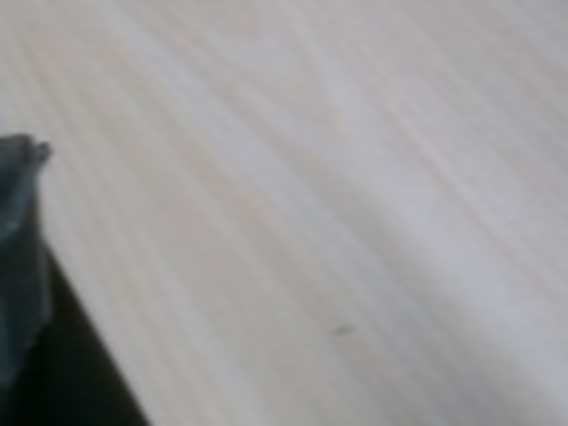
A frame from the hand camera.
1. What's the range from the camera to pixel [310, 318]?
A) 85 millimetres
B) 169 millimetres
B
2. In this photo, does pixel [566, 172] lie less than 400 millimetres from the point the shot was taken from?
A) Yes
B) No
A
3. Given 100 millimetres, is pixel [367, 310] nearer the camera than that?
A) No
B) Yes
A
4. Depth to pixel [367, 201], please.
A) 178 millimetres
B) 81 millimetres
A
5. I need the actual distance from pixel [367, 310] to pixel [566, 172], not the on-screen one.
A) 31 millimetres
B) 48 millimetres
B
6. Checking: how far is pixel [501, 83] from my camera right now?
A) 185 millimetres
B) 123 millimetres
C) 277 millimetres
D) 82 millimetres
A
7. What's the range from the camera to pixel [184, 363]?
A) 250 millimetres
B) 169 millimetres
B
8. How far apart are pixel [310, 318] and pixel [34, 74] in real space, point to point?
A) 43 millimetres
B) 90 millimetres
B
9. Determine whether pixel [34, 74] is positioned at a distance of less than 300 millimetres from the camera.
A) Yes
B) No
A
